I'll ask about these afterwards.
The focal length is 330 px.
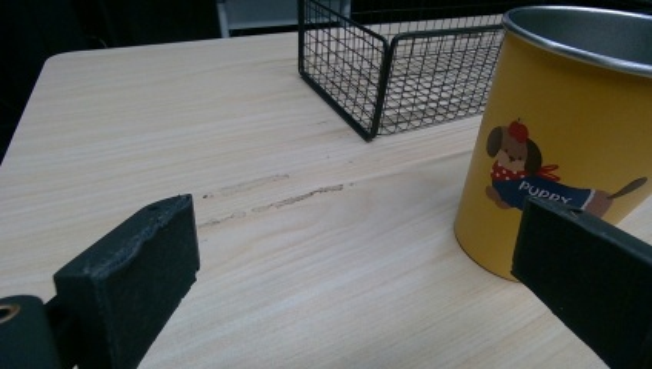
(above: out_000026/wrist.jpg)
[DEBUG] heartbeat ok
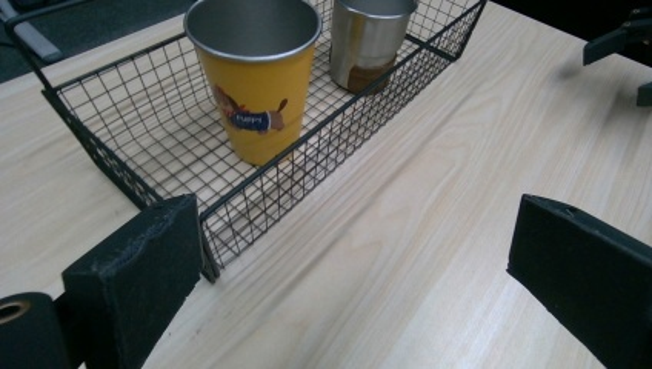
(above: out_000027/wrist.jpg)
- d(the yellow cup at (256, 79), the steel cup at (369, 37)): 0.139 meters.
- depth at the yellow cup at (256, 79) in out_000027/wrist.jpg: 0.199 meters.
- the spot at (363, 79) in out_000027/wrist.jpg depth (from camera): 0.331 meters.
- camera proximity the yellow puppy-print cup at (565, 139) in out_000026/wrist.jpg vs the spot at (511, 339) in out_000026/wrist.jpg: The yellow puppy-print cup at (565, 139) in out_000026/wrist.jpg.
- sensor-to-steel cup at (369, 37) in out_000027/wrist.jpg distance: 0.292 meters.
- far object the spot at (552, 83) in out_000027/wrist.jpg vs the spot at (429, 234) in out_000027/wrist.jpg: The spot at (552, 83) in out_000027/wrist.jpg.
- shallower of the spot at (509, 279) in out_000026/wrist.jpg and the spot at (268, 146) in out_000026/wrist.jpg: The spot at (509, 279) in out_000026/wrist.jpg.
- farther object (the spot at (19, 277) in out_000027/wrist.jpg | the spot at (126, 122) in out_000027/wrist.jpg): The spot at (126, 122) in out_000027/wrist.jpg.
